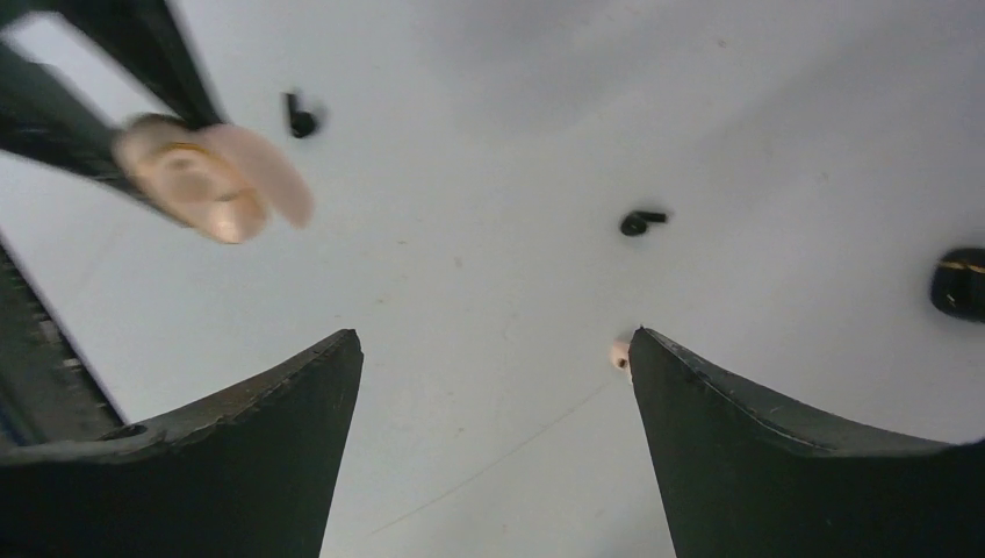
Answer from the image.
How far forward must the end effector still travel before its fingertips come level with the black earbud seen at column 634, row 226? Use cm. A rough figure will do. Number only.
14

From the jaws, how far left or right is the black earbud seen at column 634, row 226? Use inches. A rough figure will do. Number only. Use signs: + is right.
3

